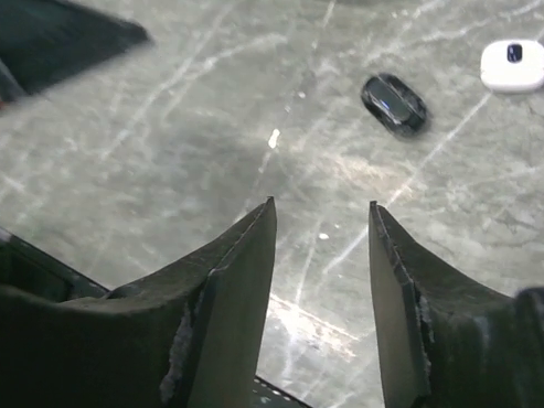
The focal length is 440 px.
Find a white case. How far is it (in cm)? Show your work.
Pixel: (514, 66)
Endpoints: (514, 39), (514, 93)
Size in the image = 93 - 39 = 54 px
Real size ≈ 4.6 cm
Depth = focal length · real size / size in the image = 440 · 4.6 / 54 = 37.5 cm
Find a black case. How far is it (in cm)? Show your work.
Pixel: (394, 104)
Endpoints: (369, 78), (419, 129)
Size in the image = √((419 - 369)² + (129 - 78)²) = 71 px
Real size ≈ 6.5 cm
Depth = focal length · real size / size in the image = 440 · 6.5 / 71 = 40.3 cm
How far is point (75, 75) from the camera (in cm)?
24.6
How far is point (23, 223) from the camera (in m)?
0.499
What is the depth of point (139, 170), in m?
0.470
